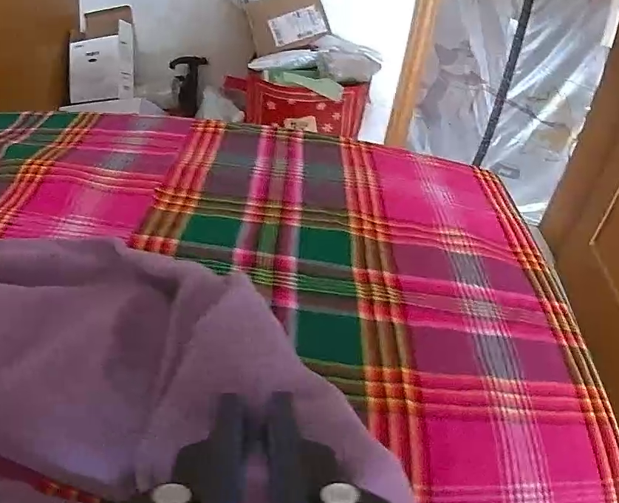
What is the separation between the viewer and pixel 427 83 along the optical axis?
4.962 feet

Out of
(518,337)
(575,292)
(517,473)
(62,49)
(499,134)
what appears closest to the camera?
(517,473)

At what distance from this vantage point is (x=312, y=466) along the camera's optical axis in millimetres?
89

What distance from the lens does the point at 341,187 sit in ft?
1.225

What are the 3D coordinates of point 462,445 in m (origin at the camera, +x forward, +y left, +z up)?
(0.205, -0.079, -0.095)

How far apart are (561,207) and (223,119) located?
1.368m

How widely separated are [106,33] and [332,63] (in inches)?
24.69

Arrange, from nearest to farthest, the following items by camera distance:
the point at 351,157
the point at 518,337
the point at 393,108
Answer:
the point at 518,337, the point at 351,157, the point at 393,108

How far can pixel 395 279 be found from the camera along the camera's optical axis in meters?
0.295

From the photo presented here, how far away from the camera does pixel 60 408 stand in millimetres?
144

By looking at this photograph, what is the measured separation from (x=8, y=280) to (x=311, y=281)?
7.02 inches

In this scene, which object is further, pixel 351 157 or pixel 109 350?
pixel 351 157

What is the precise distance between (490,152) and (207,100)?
1.121 m

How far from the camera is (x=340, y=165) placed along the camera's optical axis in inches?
15.91

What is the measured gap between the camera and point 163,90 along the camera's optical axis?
1233mm

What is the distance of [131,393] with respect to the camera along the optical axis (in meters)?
0.156

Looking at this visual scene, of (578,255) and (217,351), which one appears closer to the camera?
(217,351)

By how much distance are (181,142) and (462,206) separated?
0.259 m

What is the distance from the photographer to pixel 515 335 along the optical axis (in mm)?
274

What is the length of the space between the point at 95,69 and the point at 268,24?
48.6 centimetres

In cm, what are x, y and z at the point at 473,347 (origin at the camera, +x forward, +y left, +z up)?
(25.9, -10.1, -5.6)

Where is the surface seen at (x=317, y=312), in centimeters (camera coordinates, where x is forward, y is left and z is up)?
(26.0, -0.5, -3.5)

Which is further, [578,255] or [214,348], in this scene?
[578,255]
